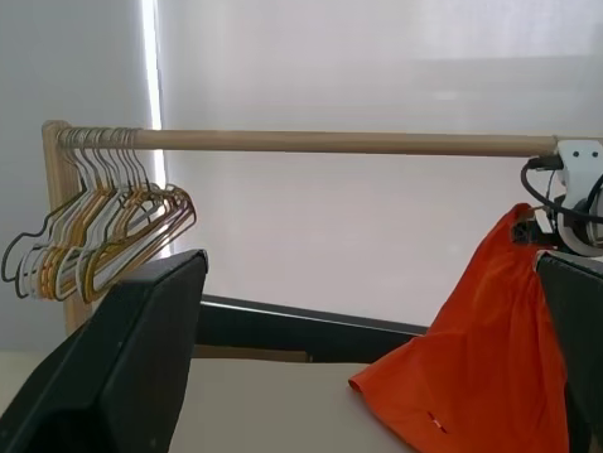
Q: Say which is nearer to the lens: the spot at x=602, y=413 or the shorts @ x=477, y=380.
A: the spot at x=602, y=413
